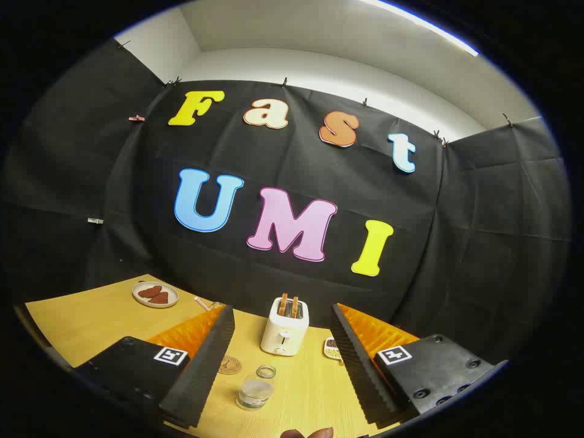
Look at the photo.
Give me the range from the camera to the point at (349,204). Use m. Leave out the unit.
0.875
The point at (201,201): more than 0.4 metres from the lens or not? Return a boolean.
true
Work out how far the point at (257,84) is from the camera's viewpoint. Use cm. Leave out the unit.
92.2
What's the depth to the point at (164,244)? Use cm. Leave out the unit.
81.5
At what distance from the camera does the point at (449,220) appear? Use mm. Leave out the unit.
860
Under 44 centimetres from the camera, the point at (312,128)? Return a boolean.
false
